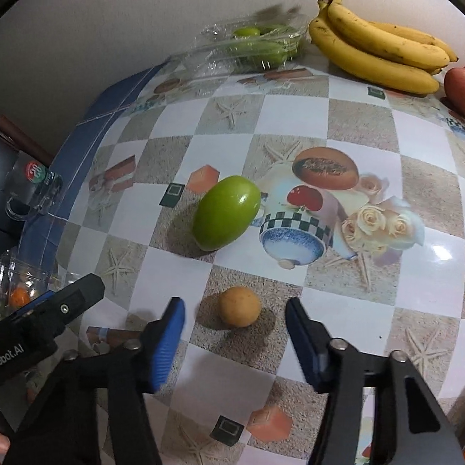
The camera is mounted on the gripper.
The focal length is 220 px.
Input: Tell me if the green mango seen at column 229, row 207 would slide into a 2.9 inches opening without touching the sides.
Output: yes
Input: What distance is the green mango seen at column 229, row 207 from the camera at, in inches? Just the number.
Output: 5
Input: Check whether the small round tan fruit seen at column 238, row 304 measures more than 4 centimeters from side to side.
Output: no
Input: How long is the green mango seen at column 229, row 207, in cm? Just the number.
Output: 6
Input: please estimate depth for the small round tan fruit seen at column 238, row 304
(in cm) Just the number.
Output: 13
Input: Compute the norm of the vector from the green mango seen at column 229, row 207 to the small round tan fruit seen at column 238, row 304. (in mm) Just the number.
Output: 59
